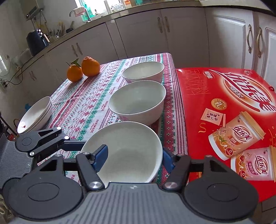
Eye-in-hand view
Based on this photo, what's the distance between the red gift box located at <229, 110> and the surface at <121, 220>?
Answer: About 29.4cm.
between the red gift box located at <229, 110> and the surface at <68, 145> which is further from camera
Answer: The red gift box located at <229, 110>.
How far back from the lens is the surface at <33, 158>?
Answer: About 12.5cm.
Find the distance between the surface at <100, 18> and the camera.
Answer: About 80.3cm.
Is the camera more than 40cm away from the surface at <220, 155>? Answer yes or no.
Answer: No.
